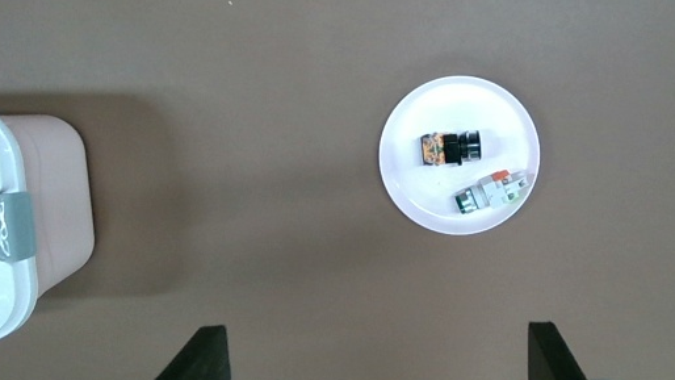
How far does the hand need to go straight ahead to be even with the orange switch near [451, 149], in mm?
414 mm
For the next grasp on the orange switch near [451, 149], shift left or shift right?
Right
